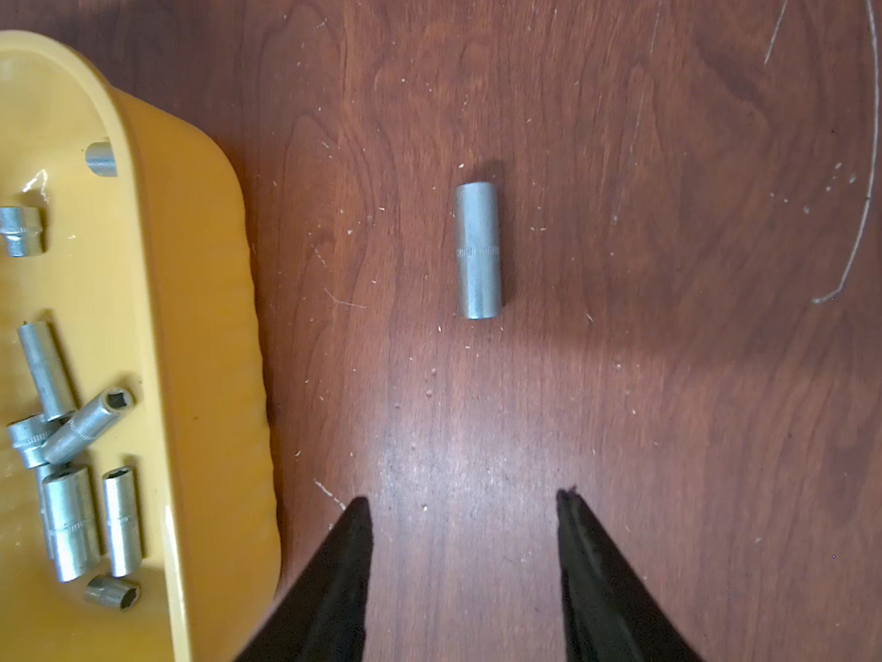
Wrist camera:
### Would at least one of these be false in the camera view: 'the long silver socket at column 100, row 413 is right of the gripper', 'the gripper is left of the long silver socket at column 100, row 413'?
Yes.

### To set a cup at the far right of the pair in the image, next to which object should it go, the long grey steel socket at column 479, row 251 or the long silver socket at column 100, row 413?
The long grey steel socket.

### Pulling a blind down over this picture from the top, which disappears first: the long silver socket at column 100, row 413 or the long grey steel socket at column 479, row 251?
The long grey steel socket.

